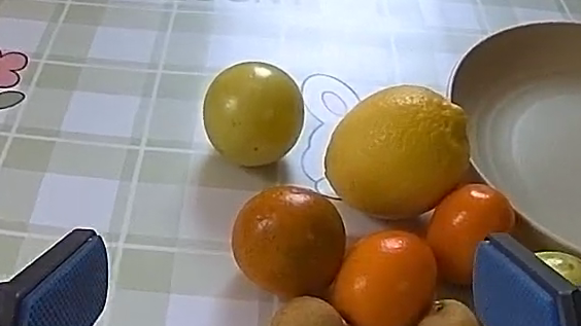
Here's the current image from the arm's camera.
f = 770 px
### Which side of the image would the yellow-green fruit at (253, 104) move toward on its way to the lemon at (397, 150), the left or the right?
right

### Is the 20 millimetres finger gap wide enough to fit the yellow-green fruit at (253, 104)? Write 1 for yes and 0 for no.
0

